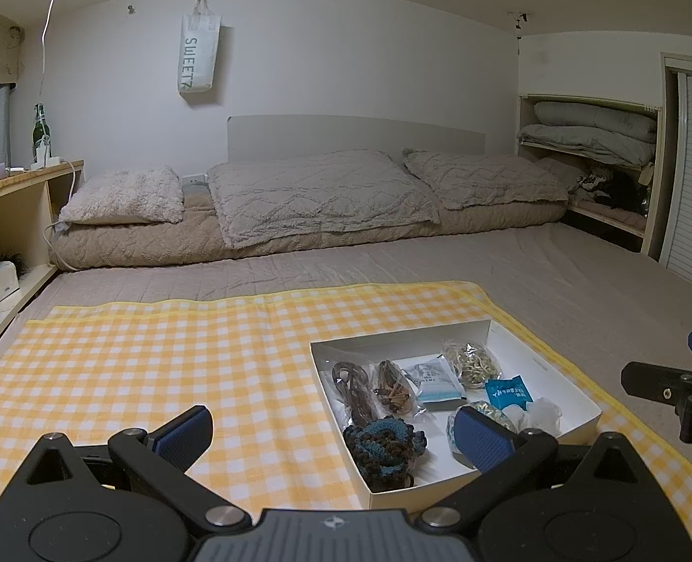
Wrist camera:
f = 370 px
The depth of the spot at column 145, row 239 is 88.7 cm.
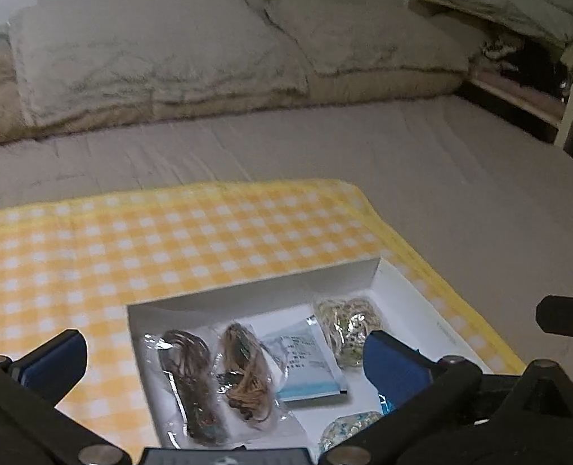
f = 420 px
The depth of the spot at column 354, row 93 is 113.5 cm.
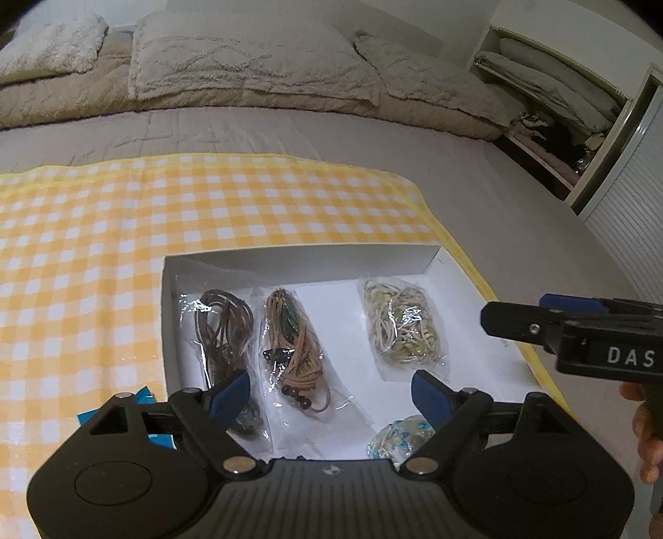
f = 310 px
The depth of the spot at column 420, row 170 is 63.6 cm.
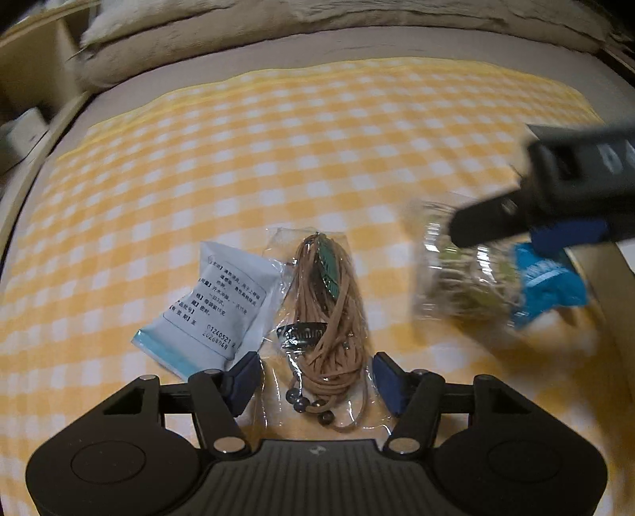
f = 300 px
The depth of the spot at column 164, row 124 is 29.8 cm.
